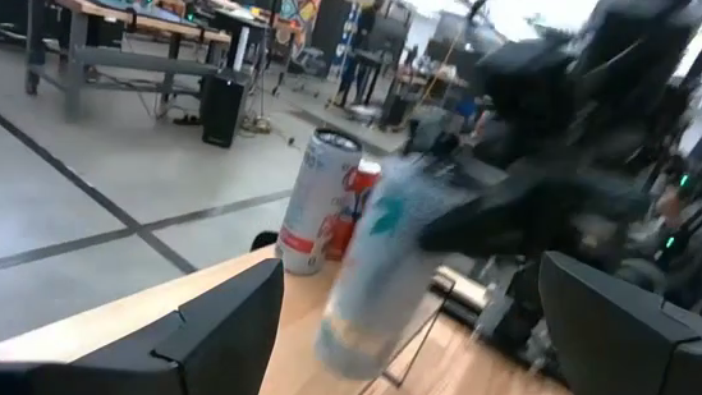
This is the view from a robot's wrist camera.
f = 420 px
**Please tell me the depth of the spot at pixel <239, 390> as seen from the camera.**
Close to 3.1 in.

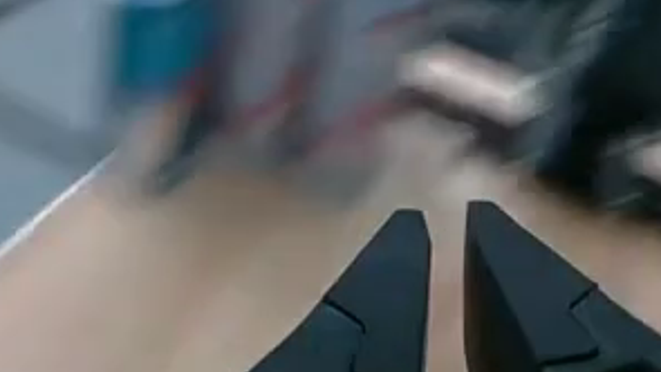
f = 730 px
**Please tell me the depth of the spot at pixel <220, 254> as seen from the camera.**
Close to 16.2 in.

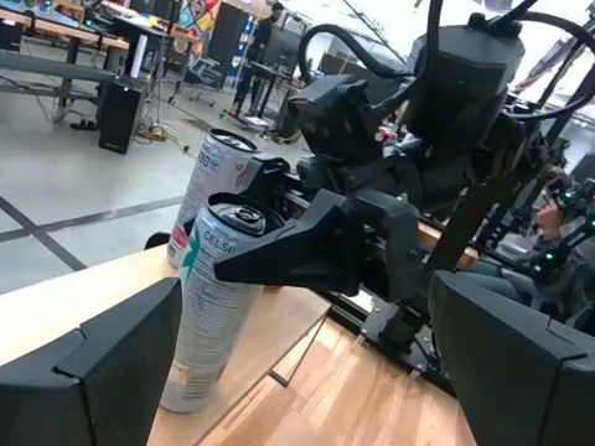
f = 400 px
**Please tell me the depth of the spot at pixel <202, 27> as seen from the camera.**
Close to 200.8 in.

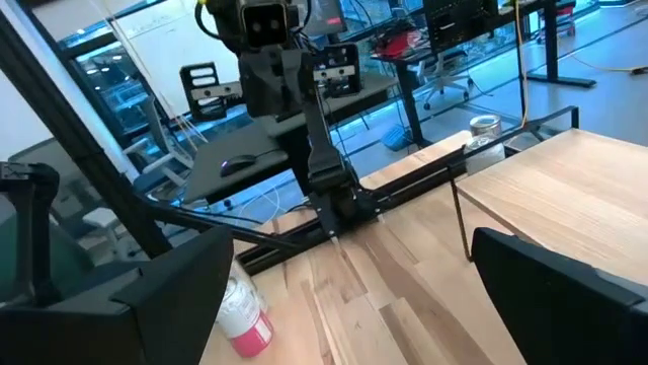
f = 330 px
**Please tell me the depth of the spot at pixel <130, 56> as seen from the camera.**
Close to 107.5 in.

